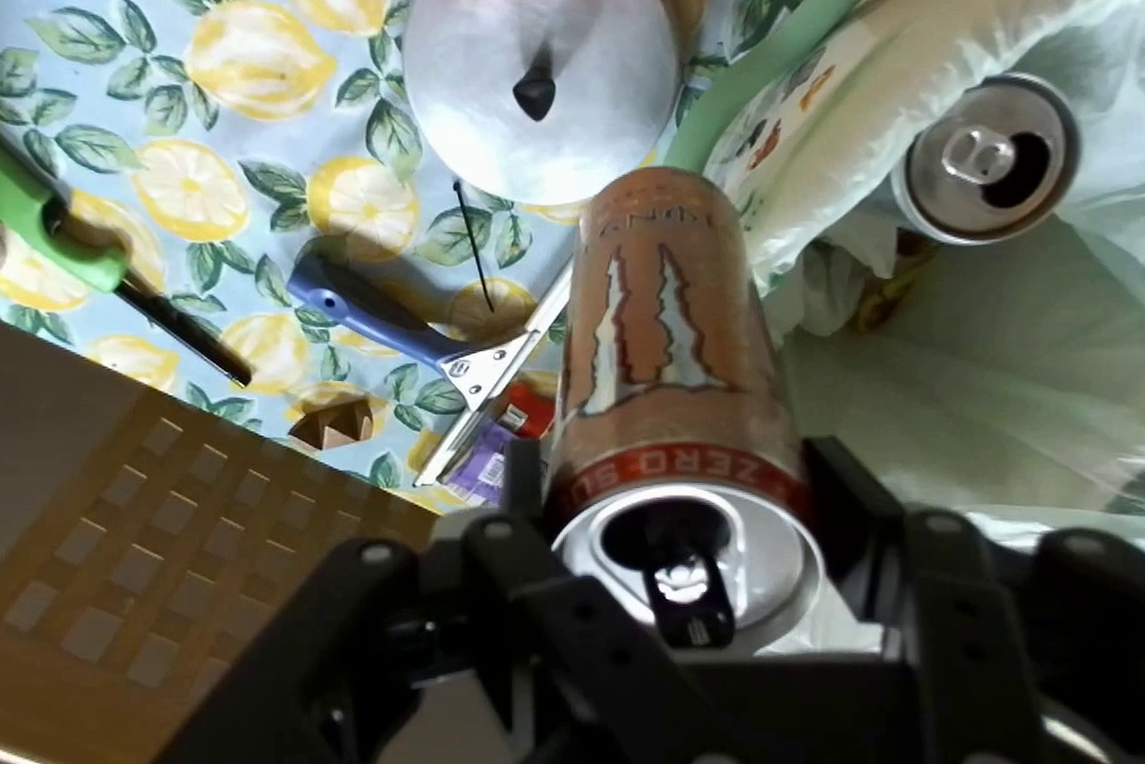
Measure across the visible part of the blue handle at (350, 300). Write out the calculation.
Physical size ≈ 11.8 cm
Endpoints: (294, 267), (445, 358)
Apparent size = sqrt((445 - 294)^2 + (358 - 267)^2) = 176 px
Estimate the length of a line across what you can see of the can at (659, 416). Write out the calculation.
Physical size ≈ 4.6 cm
Endpoints: (556, 436), (779, 394)
Apparent size = sqrt((779 - 556)^2 + (436 - 394)^2) = 227 px
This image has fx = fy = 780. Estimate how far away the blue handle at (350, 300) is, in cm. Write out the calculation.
Depth = focal length * physical size / apparent size = 780 * 11.8 / 176 = 52.3 cm
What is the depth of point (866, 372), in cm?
43.7
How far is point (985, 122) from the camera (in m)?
0.251
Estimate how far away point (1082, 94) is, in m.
0.253
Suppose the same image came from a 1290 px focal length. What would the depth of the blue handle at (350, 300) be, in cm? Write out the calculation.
Depth = focal length * physical size / apparent size = 1290 * 11.8 / 176 = 86.5 cm
